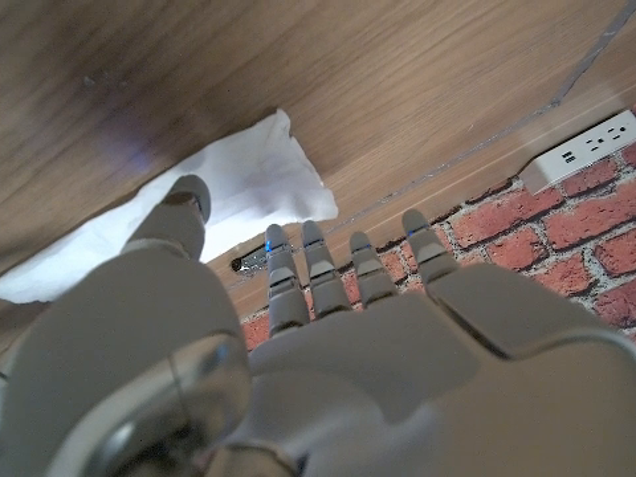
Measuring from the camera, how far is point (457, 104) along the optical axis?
0.23 meters

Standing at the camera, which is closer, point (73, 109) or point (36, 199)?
point (73, 109)

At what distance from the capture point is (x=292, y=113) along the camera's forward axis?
0.15 metres

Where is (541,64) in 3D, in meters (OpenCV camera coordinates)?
(0.166, -0.119, 0.234)

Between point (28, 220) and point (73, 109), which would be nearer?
point (73, 109)

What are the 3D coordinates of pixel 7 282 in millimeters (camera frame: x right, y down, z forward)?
(-182, 24, 161)

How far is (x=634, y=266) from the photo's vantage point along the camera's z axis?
521 millimetres

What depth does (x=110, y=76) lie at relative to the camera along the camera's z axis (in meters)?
0.10

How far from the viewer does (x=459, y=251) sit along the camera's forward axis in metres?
0.59

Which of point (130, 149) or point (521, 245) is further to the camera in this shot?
point (521, 245)

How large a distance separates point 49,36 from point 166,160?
64 millimetres

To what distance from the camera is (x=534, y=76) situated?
24.6 cm

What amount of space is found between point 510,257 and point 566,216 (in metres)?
0.11

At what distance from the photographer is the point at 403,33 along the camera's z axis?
14.3cm

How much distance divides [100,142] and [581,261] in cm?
69.2

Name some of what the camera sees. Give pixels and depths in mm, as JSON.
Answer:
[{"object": "tissue", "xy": [229, 187], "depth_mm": 159}]

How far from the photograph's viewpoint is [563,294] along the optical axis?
538mm

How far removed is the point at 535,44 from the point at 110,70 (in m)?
0.25
